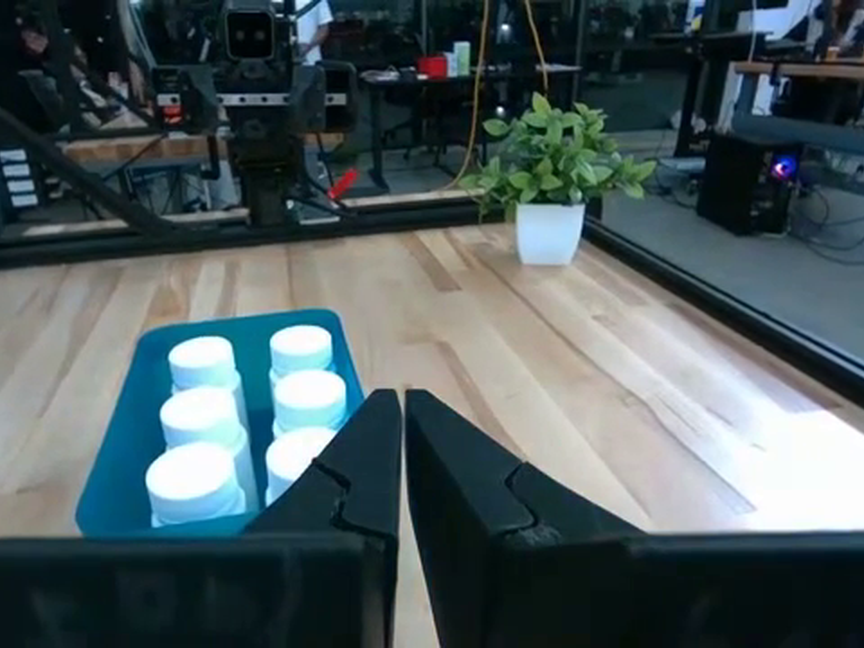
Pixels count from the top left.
**Compare the depth of the white pot at column 549, row 224 and the bottle at column 189, row 477. Which is farther?**
the white pot

**Width across the bottle at column 189, row 477, please.**
roughly 3.3cm

**the white pot at column 549, row 224, width**
roughly 6.1cm

**Please compute the straight-line distance between the white pot at column 549, row 224 and the bottle at column 189, row 477.**
roughly 46.4cm

